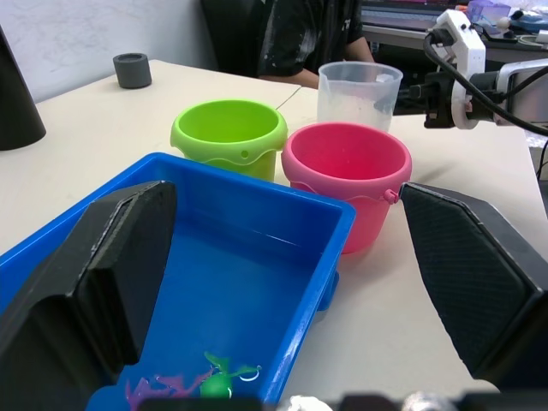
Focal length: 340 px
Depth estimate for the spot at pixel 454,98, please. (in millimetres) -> I'd say 339 mm.
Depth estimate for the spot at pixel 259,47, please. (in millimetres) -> I'd say 1034 mm.
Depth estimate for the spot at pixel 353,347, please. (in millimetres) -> I'd say 260 mm.
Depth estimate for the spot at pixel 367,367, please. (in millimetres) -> I'd say 249 mm.
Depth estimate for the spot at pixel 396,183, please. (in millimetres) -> I'd say 283 mm.
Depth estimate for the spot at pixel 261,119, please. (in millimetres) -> I'd say 389 mm.
